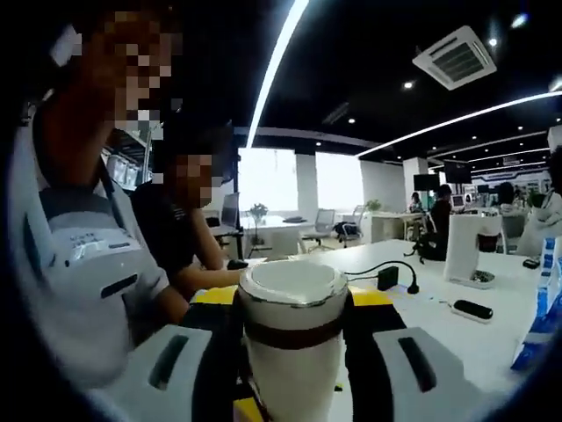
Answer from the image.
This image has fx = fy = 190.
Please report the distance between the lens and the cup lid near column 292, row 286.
0.09 m
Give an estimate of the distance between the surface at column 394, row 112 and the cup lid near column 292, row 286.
4.22 m
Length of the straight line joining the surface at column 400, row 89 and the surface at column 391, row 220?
2.59 m
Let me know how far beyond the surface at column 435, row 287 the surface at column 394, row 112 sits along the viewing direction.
2.69 m
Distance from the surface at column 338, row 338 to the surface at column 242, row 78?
3.13 m
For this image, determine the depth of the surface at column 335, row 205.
5.31 m
